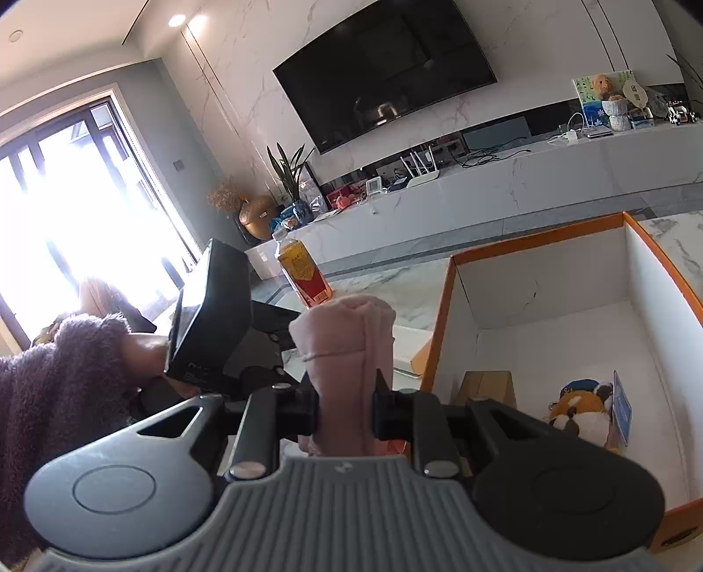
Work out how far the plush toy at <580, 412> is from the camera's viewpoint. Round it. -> I'd estimate 0.17 m.
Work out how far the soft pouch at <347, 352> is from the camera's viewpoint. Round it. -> I'd estimate 0.11 m.
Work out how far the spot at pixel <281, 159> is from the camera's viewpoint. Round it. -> I'd estimate 2.17 m.
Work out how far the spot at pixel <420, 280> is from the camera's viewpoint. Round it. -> I'd estimate 0.59 m.
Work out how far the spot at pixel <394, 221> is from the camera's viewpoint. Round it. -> I'd estimate 1.85 m.
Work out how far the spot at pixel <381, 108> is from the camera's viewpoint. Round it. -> I'd estimate 1.63 m.
